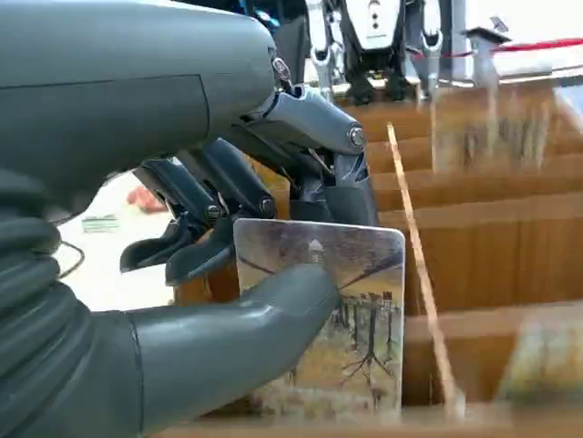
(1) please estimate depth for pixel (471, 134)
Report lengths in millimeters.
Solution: 172 mm.
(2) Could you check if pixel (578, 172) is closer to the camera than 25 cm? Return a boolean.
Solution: True
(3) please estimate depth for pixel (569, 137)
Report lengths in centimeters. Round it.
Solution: 17 cm.
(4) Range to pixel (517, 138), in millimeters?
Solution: 168 mm.
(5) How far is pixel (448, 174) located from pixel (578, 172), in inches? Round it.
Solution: 2 in.
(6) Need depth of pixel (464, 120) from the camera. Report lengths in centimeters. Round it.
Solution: 17 cm.
